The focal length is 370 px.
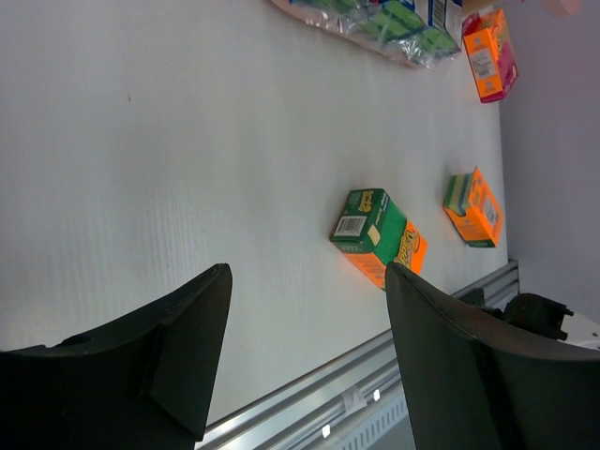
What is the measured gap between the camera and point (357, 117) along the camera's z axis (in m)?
0.446

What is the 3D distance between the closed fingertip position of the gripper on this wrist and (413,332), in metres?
0.053

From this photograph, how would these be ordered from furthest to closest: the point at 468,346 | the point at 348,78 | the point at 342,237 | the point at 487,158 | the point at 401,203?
the point at 487,158 > the point at 401,203 > the point at 348,78 > the point at 342,237 > the point at 468,346

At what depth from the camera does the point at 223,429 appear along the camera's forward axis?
32.1 cm

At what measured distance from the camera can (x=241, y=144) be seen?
333 millimetres

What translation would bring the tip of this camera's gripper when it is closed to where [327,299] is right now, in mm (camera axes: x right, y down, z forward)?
(25, 63, 261)

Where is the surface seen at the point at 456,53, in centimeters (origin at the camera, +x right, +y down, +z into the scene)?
(18.4, -20.9, 44.2)

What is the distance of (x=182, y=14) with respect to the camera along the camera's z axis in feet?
0.967

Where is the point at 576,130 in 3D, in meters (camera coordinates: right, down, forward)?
(0.527, -0.184, 0.703)

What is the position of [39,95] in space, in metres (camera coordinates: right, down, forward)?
(-0.169, -0.083, 0.231)

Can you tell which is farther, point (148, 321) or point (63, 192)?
point (63, 192)

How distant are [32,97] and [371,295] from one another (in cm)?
38.8

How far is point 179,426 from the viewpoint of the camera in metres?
0.093

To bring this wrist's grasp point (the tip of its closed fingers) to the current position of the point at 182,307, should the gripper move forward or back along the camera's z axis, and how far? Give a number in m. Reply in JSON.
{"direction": "back", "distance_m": 0.053}

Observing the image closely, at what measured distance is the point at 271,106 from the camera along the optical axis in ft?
1.169

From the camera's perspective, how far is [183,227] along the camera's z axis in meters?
0.296

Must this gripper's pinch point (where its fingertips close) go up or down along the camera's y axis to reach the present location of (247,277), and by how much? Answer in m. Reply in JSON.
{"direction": "down", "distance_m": 0.029}

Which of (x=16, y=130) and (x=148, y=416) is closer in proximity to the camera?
(x=148, y=416)

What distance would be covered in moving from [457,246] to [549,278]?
31.4 cm

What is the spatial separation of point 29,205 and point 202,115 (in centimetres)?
14.2

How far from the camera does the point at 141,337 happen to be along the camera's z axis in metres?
0.075

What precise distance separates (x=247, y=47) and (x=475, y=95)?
20.17 inches

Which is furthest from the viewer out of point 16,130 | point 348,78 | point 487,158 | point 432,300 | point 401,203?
point 487,158

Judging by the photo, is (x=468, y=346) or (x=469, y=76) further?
(x=469, y=76)

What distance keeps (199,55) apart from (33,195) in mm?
167

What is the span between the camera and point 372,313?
1.528 ft

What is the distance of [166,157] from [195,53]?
9.3 cm
